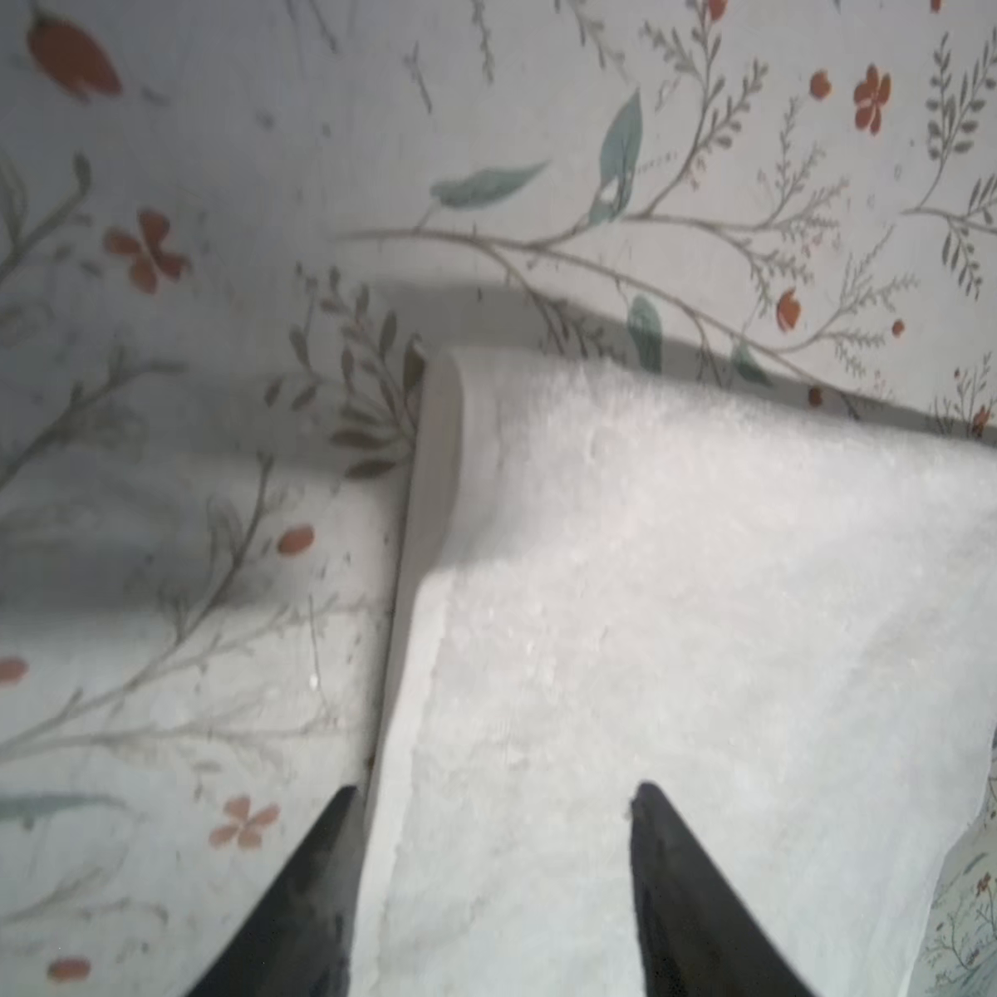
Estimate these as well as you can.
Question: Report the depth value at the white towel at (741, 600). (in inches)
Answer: Around 6.9 inches

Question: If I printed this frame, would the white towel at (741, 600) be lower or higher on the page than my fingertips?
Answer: Higher

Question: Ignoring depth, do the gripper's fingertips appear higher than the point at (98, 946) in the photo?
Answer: Yes

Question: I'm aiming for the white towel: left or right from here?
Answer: Right

